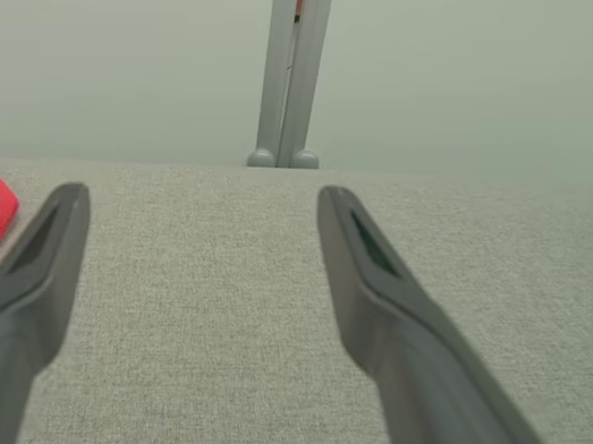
the surface at [120, 9] to the surface at [185, 380] dist:
21.4 inches
closer to camera (the surface at [185, 380] vs the surface at [120, 9]):
the surface at [185, 380]
viewer distance to the surface at [238, 90]:
29.4 inches
